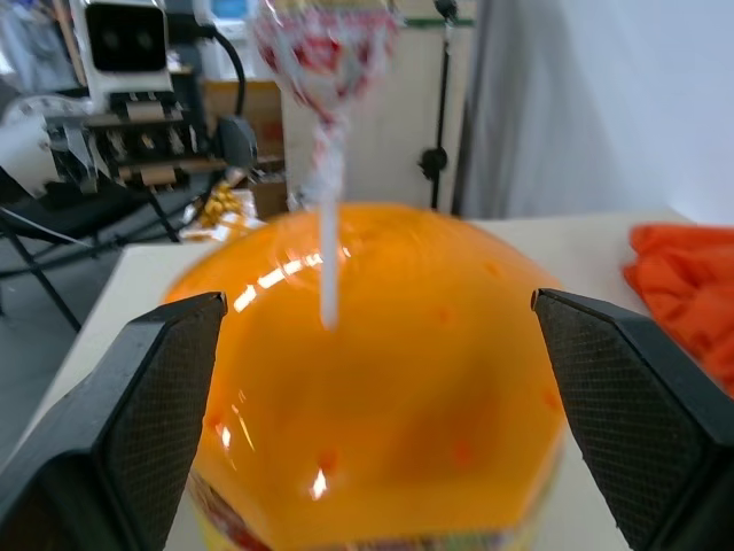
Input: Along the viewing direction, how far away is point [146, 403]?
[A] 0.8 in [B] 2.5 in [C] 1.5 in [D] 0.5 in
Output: B
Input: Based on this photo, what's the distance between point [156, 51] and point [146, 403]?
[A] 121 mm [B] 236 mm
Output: B
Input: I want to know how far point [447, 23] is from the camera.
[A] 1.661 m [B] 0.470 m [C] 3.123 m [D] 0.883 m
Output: D
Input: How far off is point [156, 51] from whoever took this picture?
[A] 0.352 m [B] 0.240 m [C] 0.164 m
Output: B
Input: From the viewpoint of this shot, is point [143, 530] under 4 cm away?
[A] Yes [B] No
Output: B
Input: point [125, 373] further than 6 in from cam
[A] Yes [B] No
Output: B
